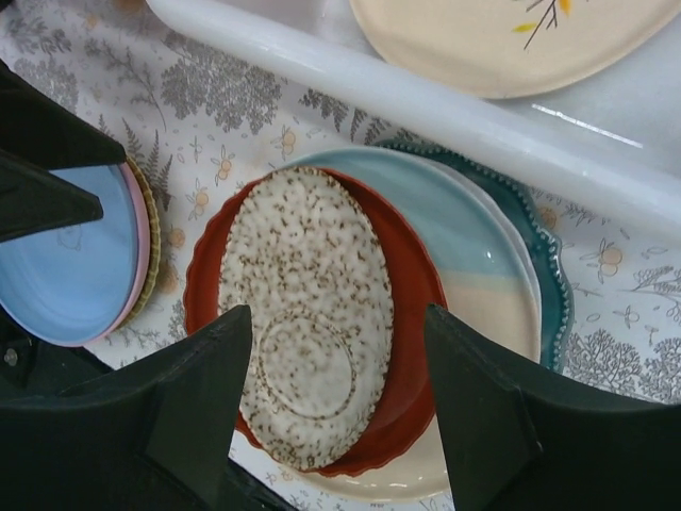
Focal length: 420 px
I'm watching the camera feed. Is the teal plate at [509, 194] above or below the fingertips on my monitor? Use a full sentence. The teal plate at [509, 194] appears above the fingertips in the photo.
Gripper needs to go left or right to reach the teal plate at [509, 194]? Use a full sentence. To center on the teal plate at [509, 194], the arm must translate right.
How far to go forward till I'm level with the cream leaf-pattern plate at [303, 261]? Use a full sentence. Looking down the gripper's axis, the fingertips are behind the cream leaf-pattern plate at [303, 261] by 7.2 cm.
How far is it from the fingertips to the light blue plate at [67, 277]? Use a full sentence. The distance separating the light blue plate at [67, 277] from the fingertips is 33.9 cm.
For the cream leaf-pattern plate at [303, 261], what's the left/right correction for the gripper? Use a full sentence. Centering the tool tip on the cream leaf-pattern plate at [303, 261] calls for a sideways translation of 2.0 cm to the left.
